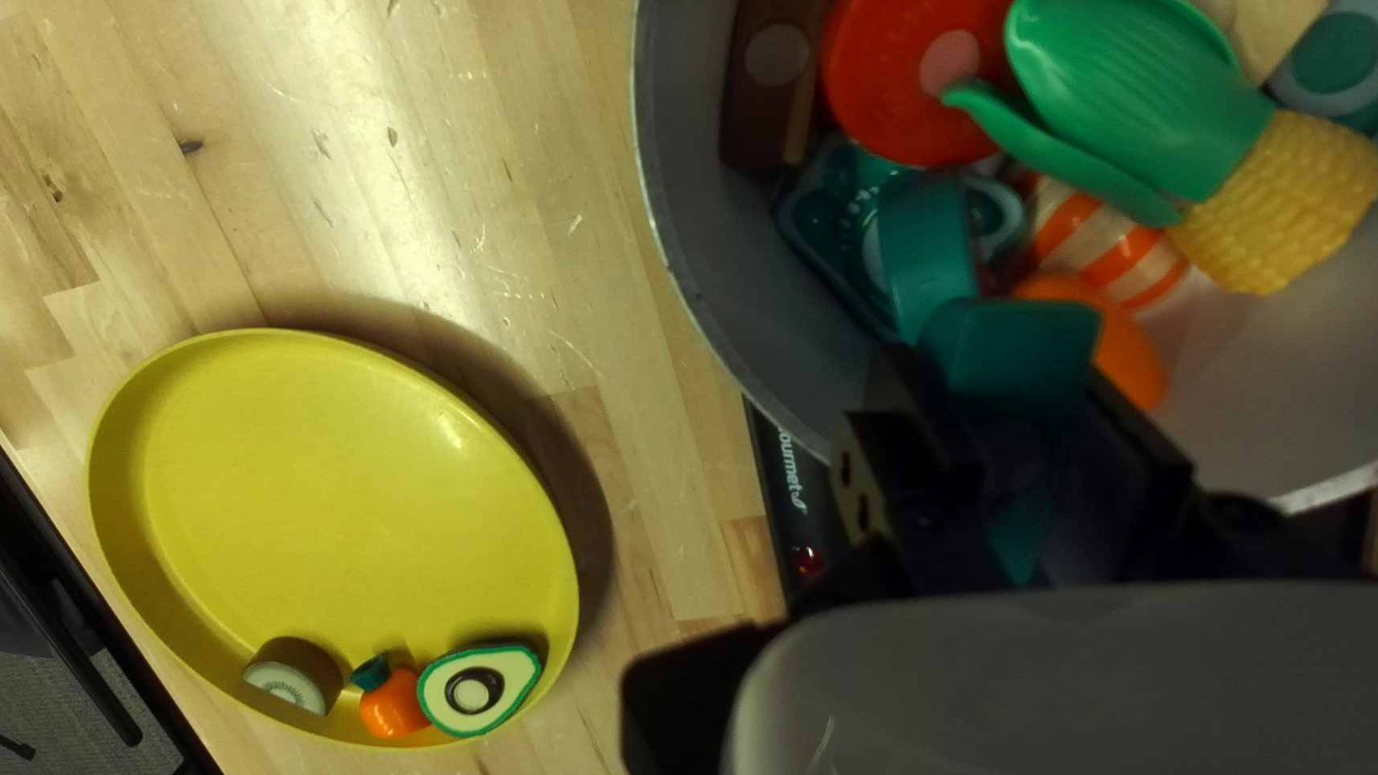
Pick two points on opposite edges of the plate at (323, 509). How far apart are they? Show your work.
Real size ≈ 25.0 cm
Edge pixels: (115, 392), (552, 683)
Apparent size = √((552 − 115)² + (683 − 392)²) = 525 px
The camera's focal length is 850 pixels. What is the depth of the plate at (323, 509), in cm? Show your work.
Depth = focal length × real size / apparent size = 850 × 25.0 / 525 = 40.5 cm
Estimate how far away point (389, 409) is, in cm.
39.4
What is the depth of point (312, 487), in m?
0.423
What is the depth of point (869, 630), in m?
0.075
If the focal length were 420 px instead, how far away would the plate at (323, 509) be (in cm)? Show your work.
Depth = focal length × real size / apparent size = 420 × 25.0 / 525 = 20.0 cm
